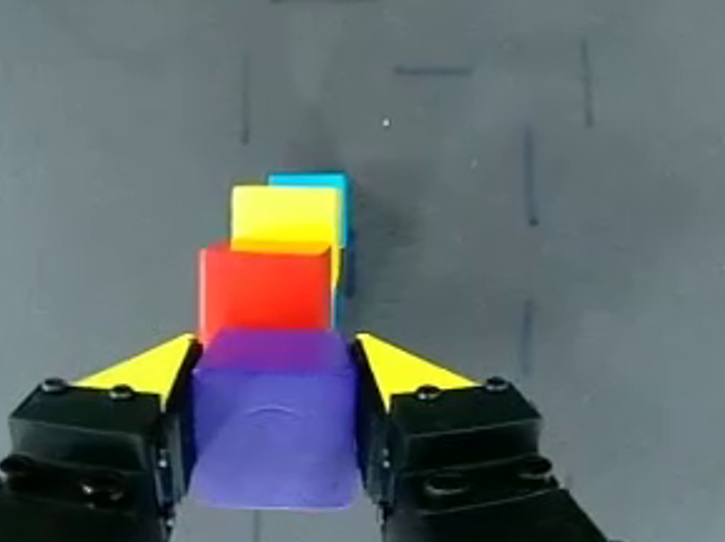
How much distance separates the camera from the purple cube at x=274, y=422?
The range from the camera to the purple cube at x=274, y=422 is 10.2cm.
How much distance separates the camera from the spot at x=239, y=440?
The range from the camera to the spot at x=239, y=440 is 10.2cm.
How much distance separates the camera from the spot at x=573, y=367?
The range from the camera to the spot at x=573, y=367 is 24.6cm.
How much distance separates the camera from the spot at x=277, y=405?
The range from the camera to the spot at x=277, y=405 is 10.1cm.
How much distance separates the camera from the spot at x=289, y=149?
The range from the camera to the spot at x=289, y=149 is 23.3cm.
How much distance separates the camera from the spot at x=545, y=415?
The range from the camera to the spot at x=545, y=415 is 25.0cm.
